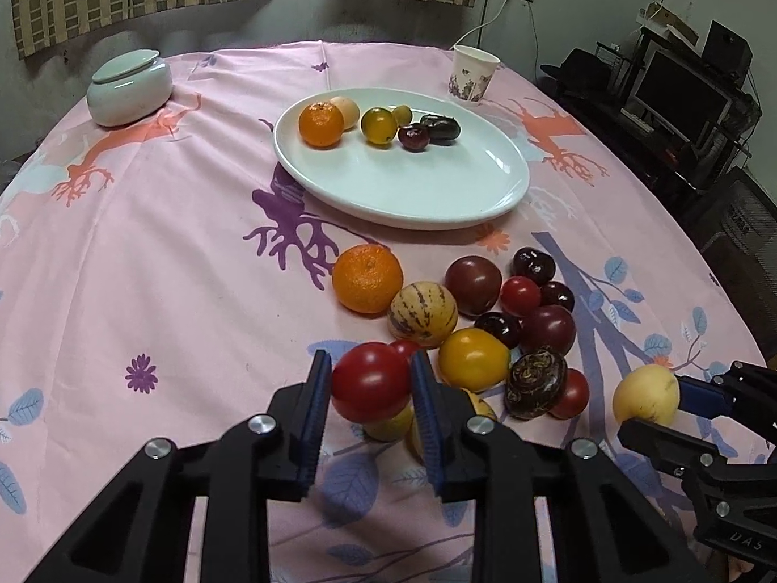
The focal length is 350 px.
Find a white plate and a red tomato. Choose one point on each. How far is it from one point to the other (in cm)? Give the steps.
White plate: at (468, 182), depth: about 33.2 cm
Red tomato: at (370, 380), depth: about 12.0 cm
Gap across the image: about 16.0 cm
Depth gap = 33.2 - 12.0 = 21.2 cm
Distance = sqrt(gap across the image^2 + depth gap^2) = sqrt(16.0^2 + 21.2^2) = 26.6 cm
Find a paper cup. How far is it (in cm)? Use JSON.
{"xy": [474, 67], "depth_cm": 41.8}
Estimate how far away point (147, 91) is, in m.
0.36
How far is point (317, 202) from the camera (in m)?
0.29
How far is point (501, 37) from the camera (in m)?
1.03
